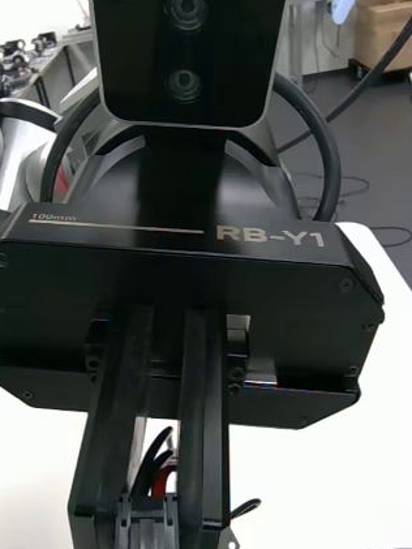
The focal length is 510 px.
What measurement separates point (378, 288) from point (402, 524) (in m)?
0.516

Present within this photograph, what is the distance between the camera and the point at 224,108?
0.133 m

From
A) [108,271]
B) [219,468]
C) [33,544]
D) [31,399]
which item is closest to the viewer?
[219,468]

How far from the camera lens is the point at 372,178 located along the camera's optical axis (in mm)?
3098

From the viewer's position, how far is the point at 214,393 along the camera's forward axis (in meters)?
0.120

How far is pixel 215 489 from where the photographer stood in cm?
10.1

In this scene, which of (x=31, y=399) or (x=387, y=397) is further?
(x=387, y=397)

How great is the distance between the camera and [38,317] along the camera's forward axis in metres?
0.144

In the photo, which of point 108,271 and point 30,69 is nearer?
point 108,271

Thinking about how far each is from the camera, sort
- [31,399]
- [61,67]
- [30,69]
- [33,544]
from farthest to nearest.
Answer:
[61,67], [30,69], [33,544], [31,399]

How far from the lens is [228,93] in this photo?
129 mm

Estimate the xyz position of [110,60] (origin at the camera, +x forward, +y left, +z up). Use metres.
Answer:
(0.122, 0.023, 0.050)

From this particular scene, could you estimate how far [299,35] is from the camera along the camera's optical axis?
14.970 feet

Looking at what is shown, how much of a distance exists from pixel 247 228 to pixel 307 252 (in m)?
0.017

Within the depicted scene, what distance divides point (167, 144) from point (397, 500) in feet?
1.815

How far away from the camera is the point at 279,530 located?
0.554 m

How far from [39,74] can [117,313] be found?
3.569 metres

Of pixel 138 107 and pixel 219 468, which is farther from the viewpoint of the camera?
pixel 138 107

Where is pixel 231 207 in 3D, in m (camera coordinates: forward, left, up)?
(0.147, -0.007, 0.018)

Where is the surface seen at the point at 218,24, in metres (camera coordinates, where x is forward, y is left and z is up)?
(0.114, -0.002, 0.053)

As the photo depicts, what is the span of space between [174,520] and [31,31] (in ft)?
15.614

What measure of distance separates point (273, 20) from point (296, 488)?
0.582 meters

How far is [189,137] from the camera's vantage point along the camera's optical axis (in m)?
0.167
